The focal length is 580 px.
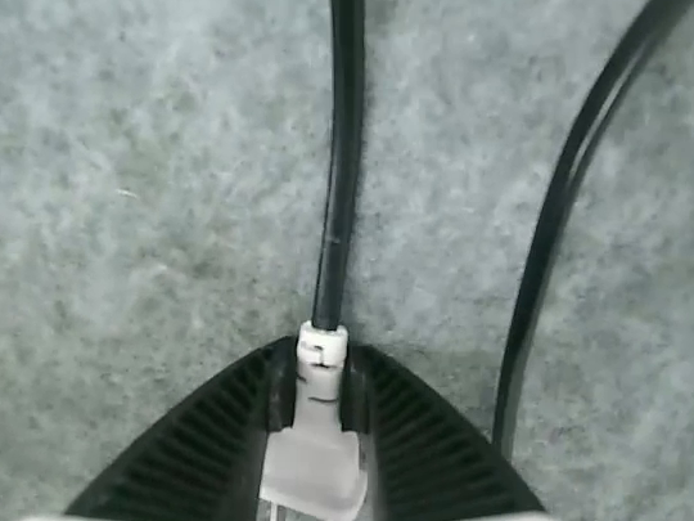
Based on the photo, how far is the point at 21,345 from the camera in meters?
0.120

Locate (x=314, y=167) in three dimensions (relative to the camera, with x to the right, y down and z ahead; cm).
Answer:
(-0.6, -1.7, 10.4)

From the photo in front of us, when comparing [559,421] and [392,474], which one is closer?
[392,474]

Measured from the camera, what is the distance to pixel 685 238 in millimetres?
111

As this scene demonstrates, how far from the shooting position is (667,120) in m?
0.101

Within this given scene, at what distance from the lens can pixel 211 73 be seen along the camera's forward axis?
0.314 feet

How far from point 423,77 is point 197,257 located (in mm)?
54

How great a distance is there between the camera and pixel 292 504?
12.8cm

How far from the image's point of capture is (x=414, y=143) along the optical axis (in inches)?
4.01

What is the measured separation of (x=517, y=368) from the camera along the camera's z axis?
123 millimetres

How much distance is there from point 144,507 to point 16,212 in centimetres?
6.0

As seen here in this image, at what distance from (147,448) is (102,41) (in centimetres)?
6.4

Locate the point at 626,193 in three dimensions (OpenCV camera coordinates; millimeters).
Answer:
(52, -12, 107)

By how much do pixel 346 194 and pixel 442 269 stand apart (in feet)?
0.084

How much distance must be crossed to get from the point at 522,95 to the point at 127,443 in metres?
0.110

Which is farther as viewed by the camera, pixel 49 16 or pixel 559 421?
pixel 559 421

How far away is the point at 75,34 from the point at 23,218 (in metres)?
0.036

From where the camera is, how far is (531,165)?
104 mm

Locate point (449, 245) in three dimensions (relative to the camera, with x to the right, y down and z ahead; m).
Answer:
(0.020, -0.003, 0.111)

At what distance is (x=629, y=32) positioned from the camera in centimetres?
9.0

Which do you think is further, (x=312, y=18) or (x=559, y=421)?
(x=559, y=421)
